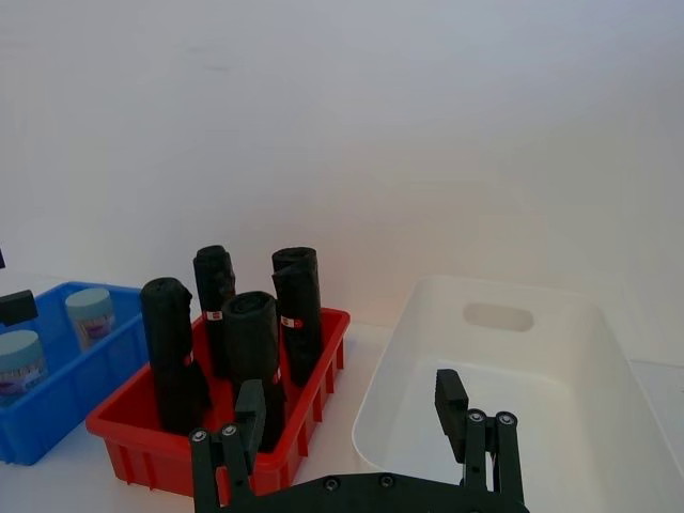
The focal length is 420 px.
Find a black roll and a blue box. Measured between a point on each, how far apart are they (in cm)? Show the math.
Black roll: pixel (182, 390), depth ≈ 39.4 cm
Blue box: pixel (39, 419), depth ≈ 38.9 cm
Difference across the image ≈ 13.5 cm
Depth difference = 39.4 - 38.9 = 0.5 cm
Total distance = sqrt(difference across the image^2 + depth difference^2) = sqrt(13.5^2 + 0.5^2) = 13.5 cm
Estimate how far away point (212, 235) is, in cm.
64.4
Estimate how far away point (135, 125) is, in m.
0.61
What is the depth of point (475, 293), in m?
0.49
